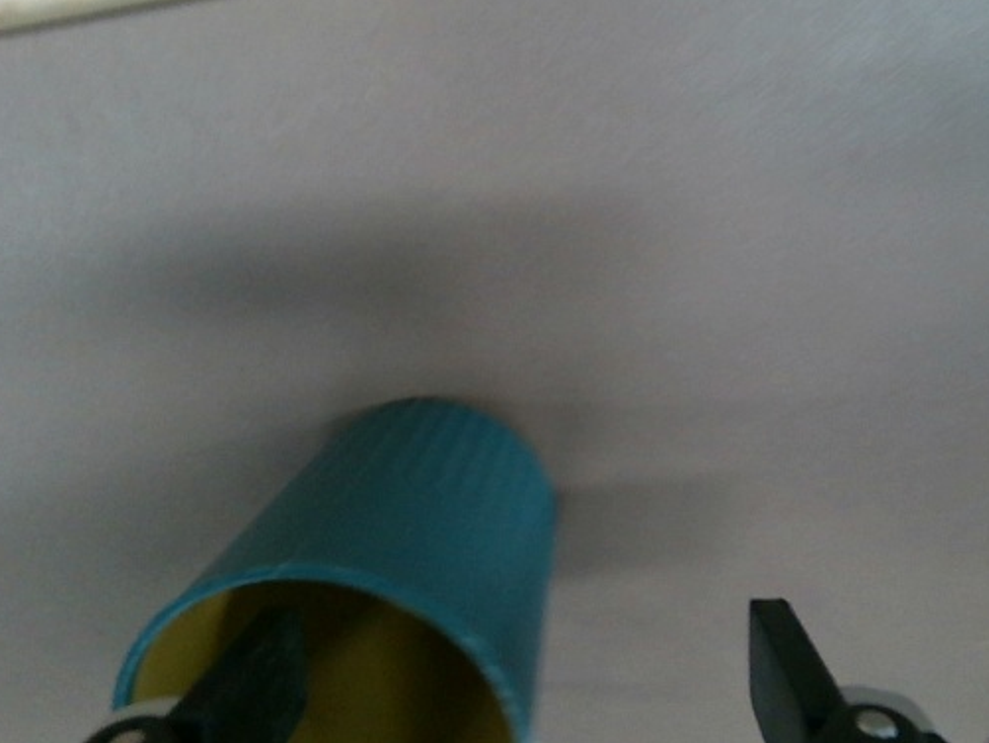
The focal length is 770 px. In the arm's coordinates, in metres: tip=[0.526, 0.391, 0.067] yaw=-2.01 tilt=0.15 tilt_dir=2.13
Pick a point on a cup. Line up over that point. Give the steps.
Cup: pixel (435, 512)
Going straight down, the gripper lands at: (527, 615)
Gap right in the image ≈ -0.019 m
Gap up in the image ≈ 0.022 m
Image right, in the arm's axes = (cos(yaw), sin(yaw)) = (cos(-2.01), sin(-2.01)) = (-0.425, -0.905)
Image up, in the arm's axes = (-sin(yaw), cos(yaw)) = (0.905, -0.425)
Move = gap right × image right + gap up × image up = -0.019 × (-0.425, -0.905) + 0.022 × (0.905, -0.425) = (0.028, 0.008) m
New position = tip + move = (0.526, 0.391) + (0.028, 0.008) = (0.554, 0.399) m
Length of the move = √(0.028² + 0.008²) = 0.029 m
Already lined up (within 0.02 m)? 0.029 ≥ 0.02, so no
